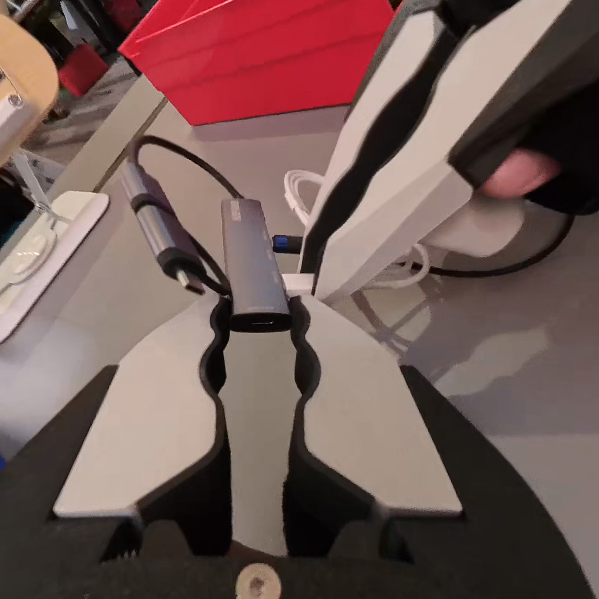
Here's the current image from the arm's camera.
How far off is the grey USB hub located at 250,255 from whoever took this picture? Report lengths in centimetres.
14.8 centimetres
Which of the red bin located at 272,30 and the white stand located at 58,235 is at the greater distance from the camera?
the white stand
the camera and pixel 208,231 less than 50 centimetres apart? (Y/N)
Y
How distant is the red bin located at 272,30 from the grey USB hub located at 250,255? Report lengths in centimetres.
24.5 centimetres
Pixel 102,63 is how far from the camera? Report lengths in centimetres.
380.0 centimetres
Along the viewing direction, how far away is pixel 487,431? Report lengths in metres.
0.162 metres
